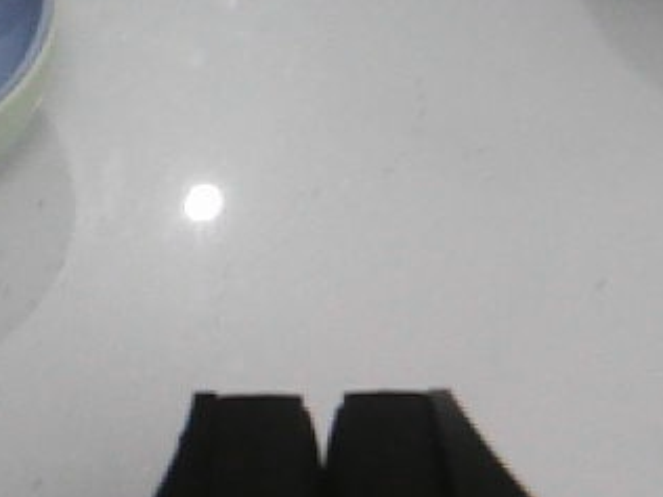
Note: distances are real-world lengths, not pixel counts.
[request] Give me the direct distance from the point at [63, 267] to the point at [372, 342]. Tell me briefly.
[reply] Around 11.6 centimetres, point to point.
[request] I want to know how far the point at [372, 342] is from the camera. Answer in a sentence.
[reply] It's roughly 37.1 centimetres from the lens.
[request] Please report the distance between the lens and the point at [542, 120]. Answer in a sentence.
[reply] It's roughly 42.9 centimetres from the lens.
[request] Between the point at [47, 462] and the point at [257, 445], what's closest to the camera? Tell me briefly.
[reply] The point at [257, 445], it seems.
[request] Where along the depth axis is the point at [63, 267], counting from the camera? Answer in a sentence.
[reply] The depth is 37.7 centimetres.
